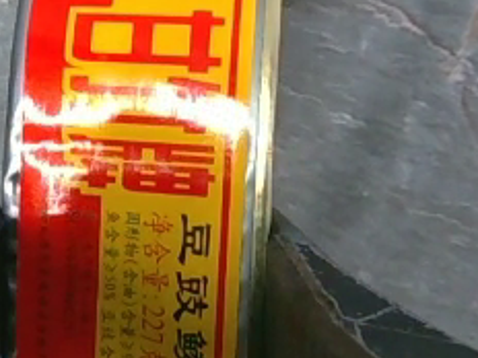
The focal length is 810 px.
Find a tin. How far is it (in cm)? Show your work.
Position in the image: (137, 204)
Edges: (13, 262), (258, 277)
Apparent span = √((258 − 13)² + (277 − 262)²) = 245 px
Actual span ≈ 3.9 cm
Depth = focal length × actual span / apparent span = 810 × 3.9 / 245 = 12.9 cm
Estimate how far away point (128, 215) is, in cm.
12.5
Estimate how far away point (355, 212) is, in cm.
20.9
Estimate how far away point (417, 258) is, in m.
0.210
